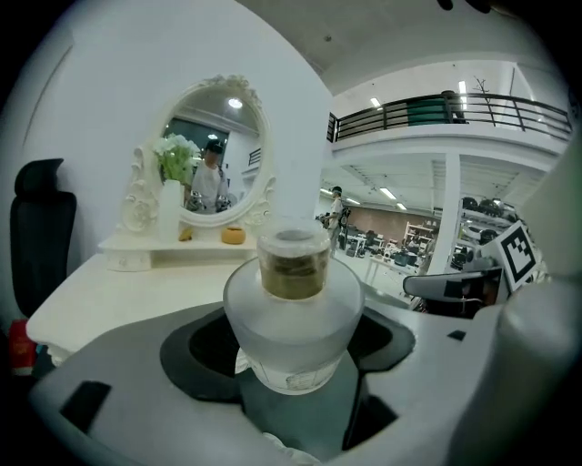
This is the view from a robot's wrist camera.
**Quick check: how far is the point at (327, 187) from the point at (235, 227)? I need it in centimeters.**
The distance is about 455.3 centimeters.

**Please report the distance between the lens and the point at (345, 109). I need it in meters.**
Maybe 2.460 meters.

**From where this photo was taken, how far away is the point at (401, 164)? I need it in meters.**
Its depth is about 2.318 meters.

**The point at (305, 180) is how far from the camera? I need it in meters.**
About 0.844 meters.

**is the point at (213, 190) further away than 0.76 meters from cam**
Nope

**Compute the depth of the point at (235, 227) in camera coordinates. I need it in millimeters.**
The depth is 586 millimeters.

